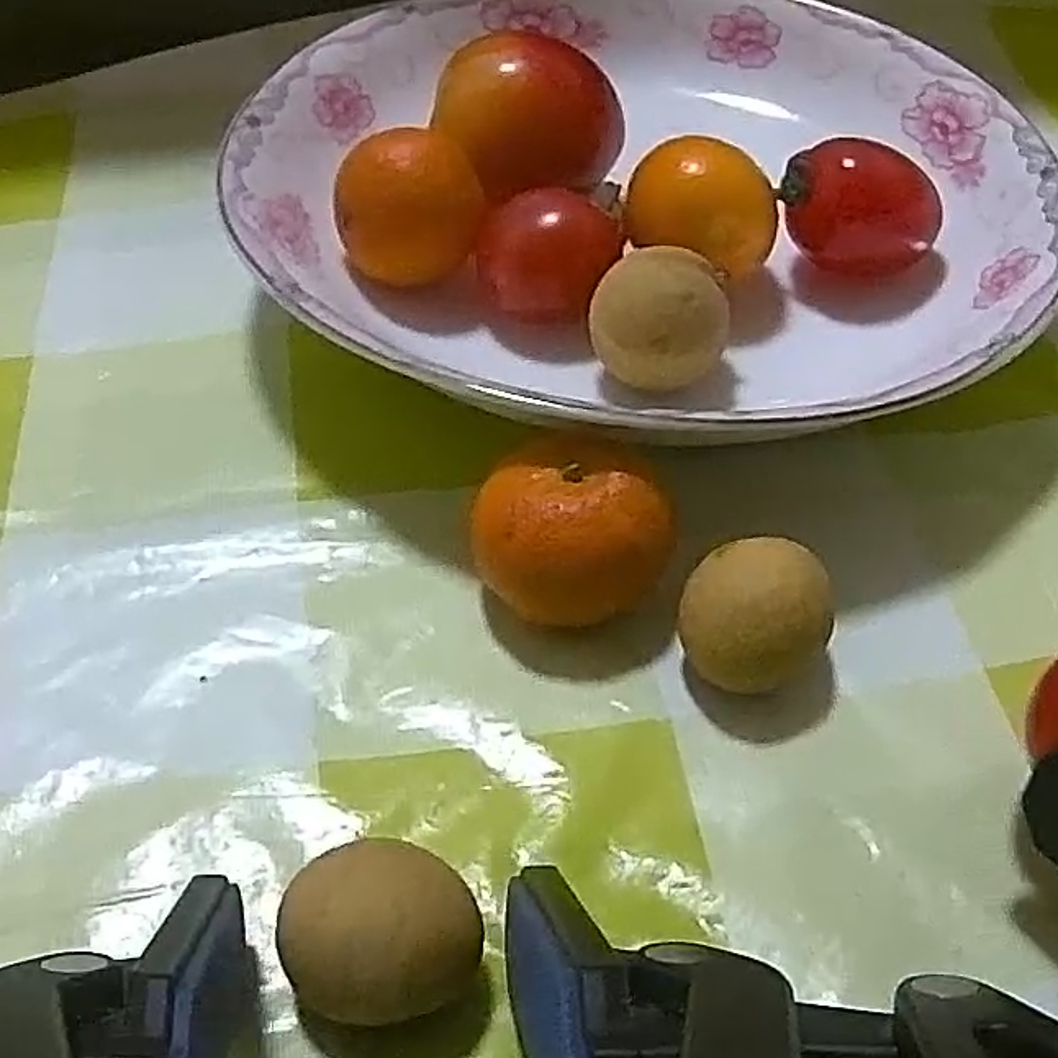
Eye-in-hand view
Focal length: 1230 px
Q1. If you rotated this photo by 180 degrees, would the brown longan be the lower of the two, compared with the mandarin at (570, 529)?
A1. No.

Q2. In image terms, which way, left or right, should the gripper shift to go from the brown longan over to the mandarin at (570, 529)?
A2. Right.

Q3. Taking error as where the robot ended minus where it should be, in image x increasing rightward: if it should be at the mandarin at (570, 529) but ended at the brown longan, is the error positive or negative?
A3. Negative.

